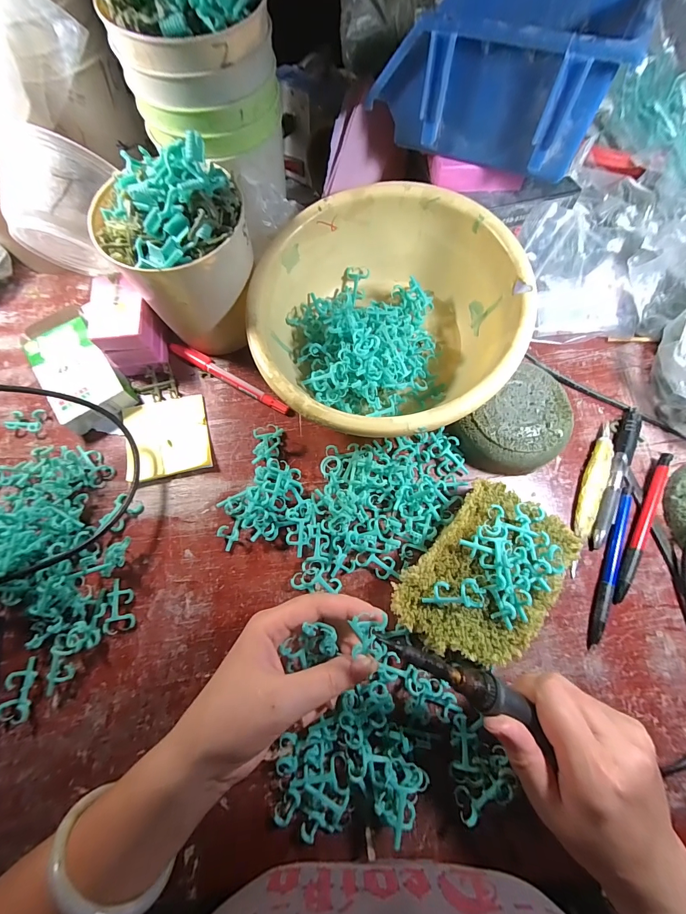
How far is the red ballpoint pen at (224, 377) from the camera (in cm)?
35.0
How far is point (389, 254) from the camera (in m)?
0.27
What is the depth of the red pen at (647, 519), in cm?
30.3
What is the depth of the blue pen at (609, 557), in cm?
29.4
